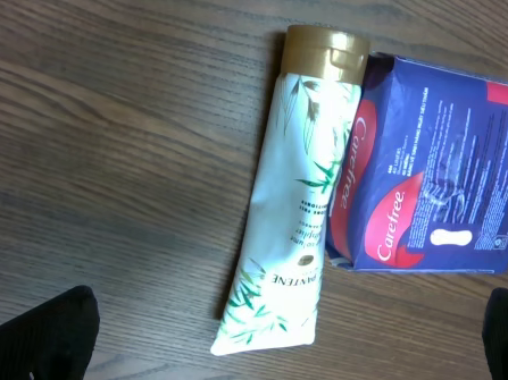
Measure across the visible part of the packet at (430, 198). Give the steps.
Real span: about 11.7 cm
Opposite edges: (415, 271), (459, 72)
Apparent span = sqrt((459 - 415)^2 + (271 - 72)^2) = 204 px
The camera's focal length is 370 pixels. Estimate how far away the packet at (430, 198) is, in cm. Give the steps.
Distance = focal length * real span / apparent span = 370 * 11.7 / 204 = 21.2 cm
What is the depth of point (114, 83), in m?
0.21
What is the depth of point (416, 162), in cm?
20.3
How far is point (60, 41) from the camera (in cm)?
20.0
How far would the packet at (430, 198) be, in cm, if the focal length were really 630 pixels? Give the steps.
Distance = focal length * real span / apparent span = 630 * 11.7 / 204 = 36.1 cm
